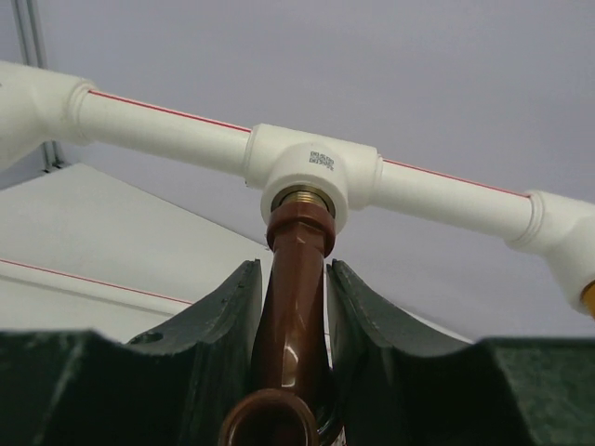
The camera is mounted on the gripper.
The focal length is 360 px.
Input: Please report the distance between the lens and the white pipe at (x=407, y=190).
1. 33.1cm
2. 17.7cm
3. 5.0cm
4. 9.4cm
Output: 2
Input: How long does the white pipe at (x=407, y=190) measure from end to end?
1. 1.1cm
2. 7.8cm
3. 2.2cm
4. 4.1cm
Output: 2
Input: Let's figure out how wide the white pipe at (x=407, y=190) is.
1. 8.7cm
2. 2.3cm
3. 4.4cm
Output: 2
